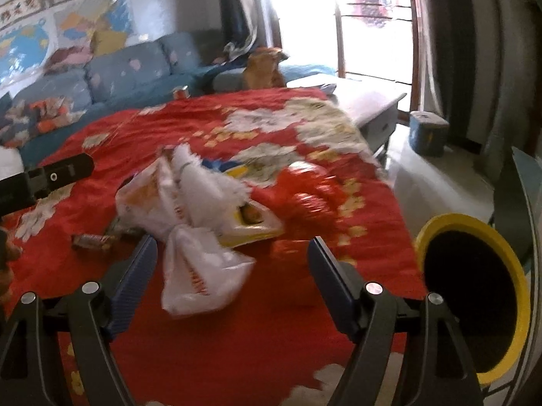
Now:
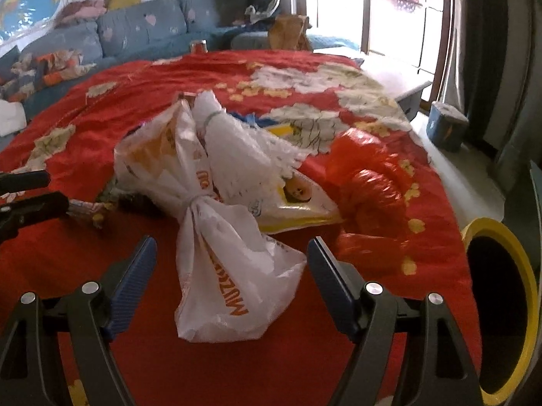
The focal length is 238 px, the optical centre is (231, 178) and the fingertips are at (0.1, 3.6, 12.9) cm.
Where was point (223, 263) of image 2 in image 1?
[192, 265]
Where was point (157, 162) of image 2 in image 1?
[147, 203]
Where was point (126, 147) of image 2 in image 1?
[123, 193]
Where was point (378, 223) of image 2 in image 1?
[305, 231]
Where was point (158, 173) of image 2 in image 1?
[148, 210]
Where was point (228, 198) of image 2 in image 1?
[197, 224]
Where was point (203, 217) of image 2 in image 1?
[179, 237]
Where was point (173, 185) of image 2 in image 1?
[159, 218]
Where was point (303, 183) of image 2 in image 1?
[255, 209]
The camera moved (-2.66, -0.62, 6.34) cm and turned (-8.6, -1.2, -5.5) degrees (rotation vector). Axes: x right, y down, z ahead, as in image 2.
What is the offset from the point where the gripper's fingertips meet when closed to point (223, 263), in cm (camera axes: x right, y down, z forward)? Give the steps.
Match in image 1: (192, 265)
Lens distortion: small
Corrected for the turn = (192, 265) rotated by (8.6, 1.2, 5.5) degrees = (192, 223)
Parallax in y = 223 - 263 = -40 px
Pixels from centre = 223 - 178 = 45 px
Depth = (focal length * move down - pixels from centre * move ahead) / parallax = (238 * (-0.62) - 45 * 6.34) / (-40) = (-147.56 - 285.3) / (-40) = -432.86 / (-40) = 10.8 cm
Right of the camera = (x - centre x) * depth / focal length = (223 - 231) * 10.8 / 238 = -0.4 cm
Down from the camera = (y - centre y) * depth / focal length = (263 - 178) * 10.8 / 238 = 3.9 cm
Offset = (right, down, depth) - fingertips = (-0.4, 3.9, 10.8) - (0.1, 3.6, 12.9) = (-0.5, 0.3, -2.1) cm
Would closing now pinch that exact spot? yes
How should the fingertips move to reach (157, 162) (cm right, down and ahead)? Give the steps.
Match in image 1: (147, 203)
Lens distortion: small
Corrected for the turn = (147, 203) rotated by (8.6, 1.2, 5.5) degrees = (152, 159)
Parallax in x = 152 - 157 = -5 px, too small to triangulate
Estimated depth: about 15.5 cm
Right of the camera: about -5.0 cm
Down from the camera: about -1.1 cm
Offset = (right, down, depth) - fingertips = (-5.0, -1.1, 15.5) - (0.1, 3.6, 12.9) = (-5.1, -4.7, 2.6) cm
Would closing now pinch that exact spot? no
